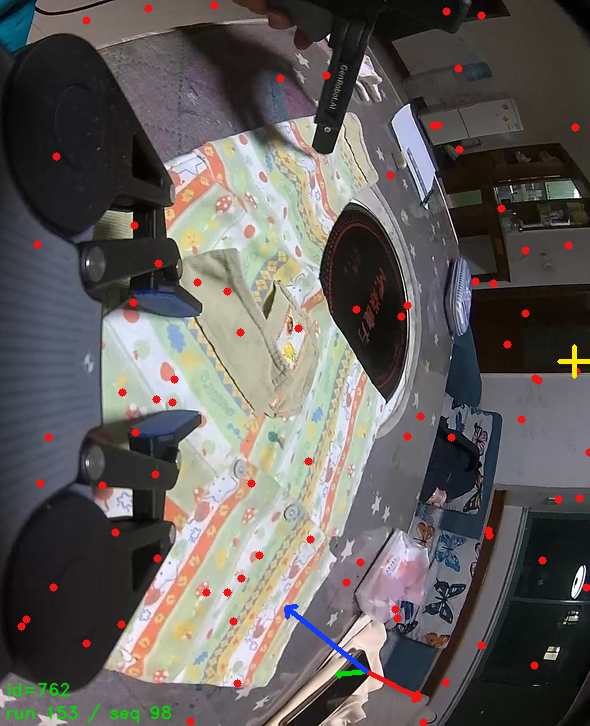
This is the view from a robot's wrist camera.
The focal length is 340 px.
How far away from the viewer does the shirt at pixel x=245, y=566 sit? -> 8.1 in
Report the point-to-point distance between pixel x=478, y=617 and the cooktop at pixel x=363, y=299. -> 94.0 in
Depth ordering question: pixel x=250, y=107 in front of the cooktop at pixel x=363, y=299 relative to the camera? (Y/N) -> Y
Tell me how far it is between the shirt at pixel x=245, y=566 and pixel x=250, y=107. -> 13.8 in
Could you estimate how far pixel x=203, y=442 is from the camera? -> 6.8 in
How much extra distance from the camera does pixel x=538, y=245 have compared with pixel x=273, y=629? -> 78.8 in
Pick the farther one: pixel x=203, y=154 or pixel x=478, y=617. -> pixel x=478, y=617
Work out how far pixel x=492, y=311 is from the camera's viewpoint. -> 93.6 in
